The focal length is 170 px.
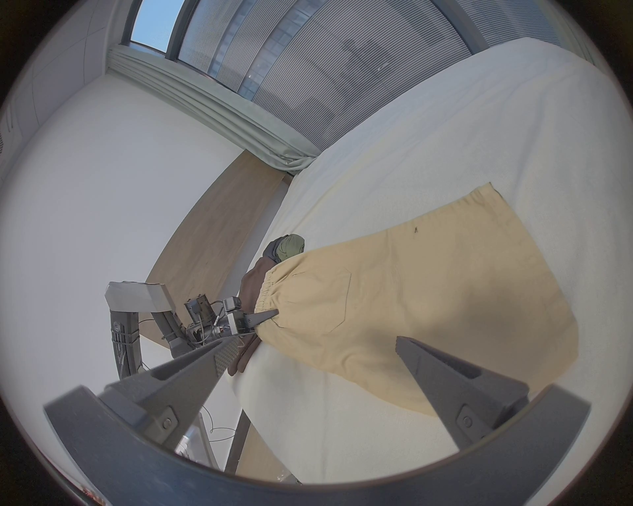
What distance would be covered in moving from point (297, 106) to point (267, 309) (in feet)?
4.332

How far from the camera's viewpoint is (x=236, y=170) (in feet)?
3.599

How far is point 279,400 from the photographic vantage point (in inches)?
11.24

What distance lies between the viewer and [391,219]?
0.312 m

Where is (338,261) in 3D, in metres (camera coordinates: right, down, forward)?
(0.044, 0.015, 0.323)

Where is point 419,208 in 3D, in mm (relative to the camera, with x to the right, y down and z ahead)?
(183, -80, 268)

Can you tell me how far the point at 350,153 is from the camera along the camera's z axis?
27.01 inches

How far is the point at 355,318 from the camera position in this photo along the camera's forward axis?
240mm

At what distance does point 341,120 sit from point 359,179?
88.0cm

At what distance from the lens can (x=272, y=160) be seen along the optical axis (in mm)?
1186

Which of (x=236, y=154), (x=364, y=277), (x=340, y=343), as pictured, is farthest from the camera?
(x=236, y=154)

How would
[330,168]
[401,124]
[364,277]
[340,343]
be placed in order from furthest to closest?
1. [330,168]
2. [401,124]
3. [364,277]
4. [340,343]

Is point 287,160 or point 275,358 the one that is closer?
point 275,358

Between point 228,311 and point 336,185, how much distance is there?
52.6 cm

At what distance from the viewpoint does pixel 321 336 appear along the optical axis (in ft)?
0.849

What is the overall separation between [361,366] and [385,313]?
77 millimetres

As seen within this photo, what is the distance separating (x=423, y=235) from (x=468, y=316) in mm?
130

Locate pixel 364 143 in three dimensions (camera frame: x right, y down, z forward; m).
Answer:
(0.203, -0.456, 0.623)

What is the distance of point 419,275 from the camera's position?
0.206 metres

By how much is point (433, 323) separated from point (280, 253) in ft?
1.649

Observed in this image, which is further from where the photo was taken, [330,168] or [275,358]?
[330,168]

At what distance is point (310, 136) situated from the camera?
3.802ft

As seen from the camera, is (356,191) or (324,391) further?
(356,191)
